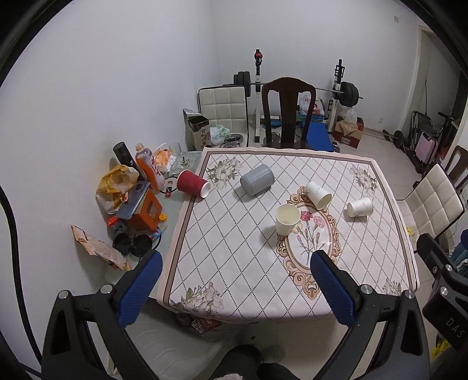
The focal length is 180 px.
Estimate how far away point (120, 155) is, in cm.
53.8
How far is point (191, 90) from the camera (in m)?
1.181
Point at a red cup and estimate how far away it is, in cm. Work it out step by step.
Location: (190, 184)
Edge pixels: (178, 177), (208, 192)
Size in pixels = sqrt((208 - 178)^2 + (192 - 177)^2) = 34 px
True size: about 12.7 cm
Distance from the camera = focal length * true size / size in pixels = 180 * 12.7 / 34 = 67.2 cm
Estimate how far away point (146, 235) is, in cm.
57.2
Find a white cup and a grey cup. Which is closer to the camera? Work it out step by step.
White cup: at (288, 214), depth: about 49.3 cm
Grey cup: at (260, 177), depth: about 61.2 cm
Comparison: 49.3 < 61.2
Closer to the camera: white cup
